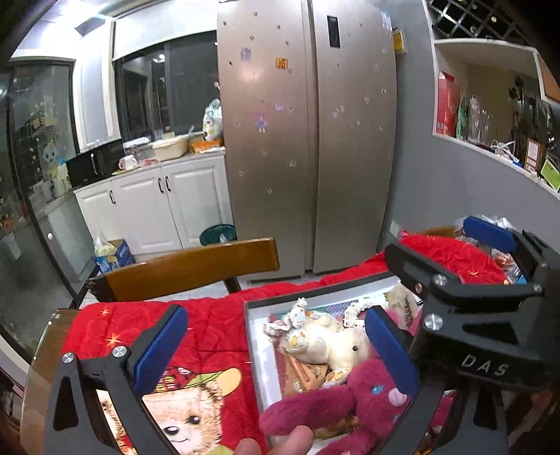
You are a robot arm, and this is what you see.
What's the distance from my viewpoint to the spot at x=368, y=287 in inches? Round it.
12 inches.
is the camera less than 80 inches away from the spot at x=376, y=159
Yes.
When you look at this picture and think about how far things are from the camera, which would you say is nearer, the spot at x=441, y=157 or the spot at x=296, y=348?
The spot at x=296, y=348.
